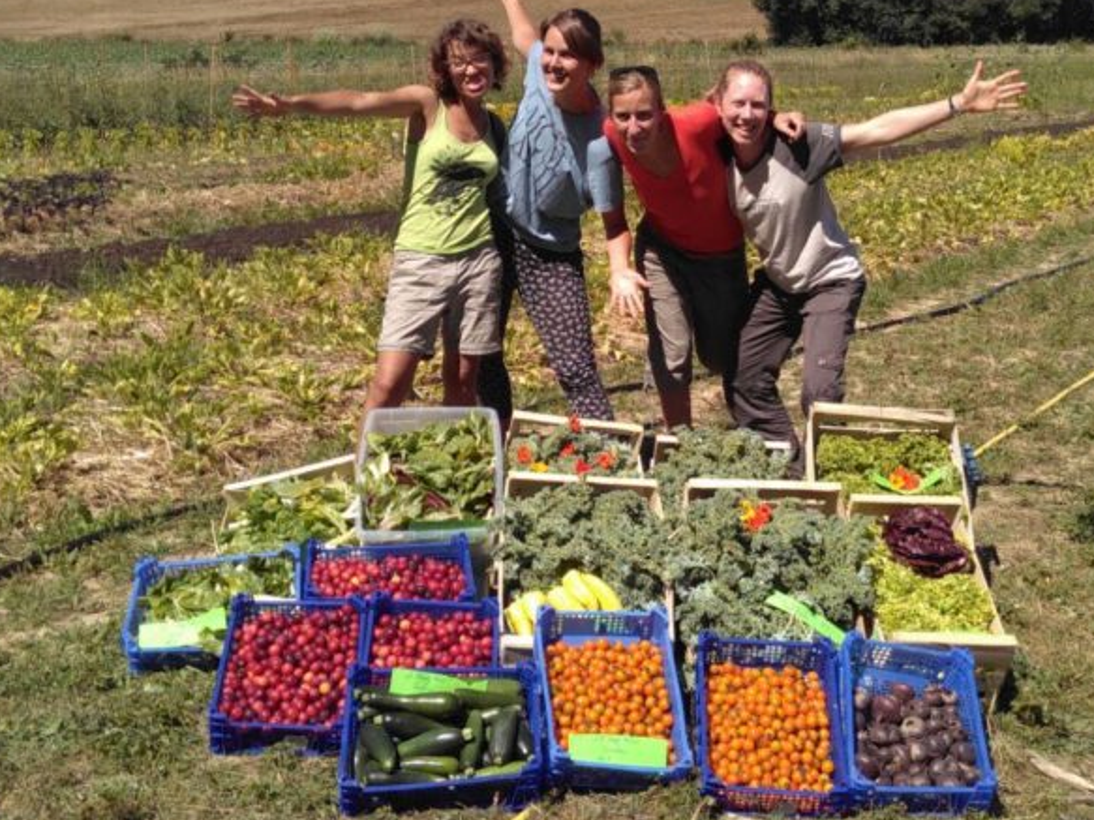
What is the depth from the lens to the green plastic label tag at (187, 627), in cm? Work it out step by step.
Opposite edges: (136, 641), (226, 625)
Real span parallel to the image plane ≈ 32.8 cm
Apparent span = √((226 − 136)² + (641 − 625)²) = 91 px
Focal length ≈ 1430 px
Distance = focal length × real span ÷ apparent span = 1430 × 32.8 ÷ 91 = 515.4 cm
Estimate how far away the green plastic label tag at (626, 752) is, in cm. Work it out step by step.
Opposite edges: (566, 747), (672, 756)
Real span parallel to the image plane ≈ 32.8 cm
Apparent span = √((672 − 566)² + (756 − 747)²) = 106 px
Distance = focal length × real span ÷ apparent span = 1430 × 32.8 ÷ 106 = 442.5 cm
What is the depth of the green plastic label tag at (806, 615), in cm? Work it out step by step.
Opposite edges: (768, 595), (844, 640)
Real span parallel to the image plane ≈ 31.2 cm
Apparent span = √((844 − 768)² + (640 − 595)²) = 88 px
Distance = focal length × real span ÷ apparent span = 1430 × 31.2 ÷ 88 = 507.0 cm
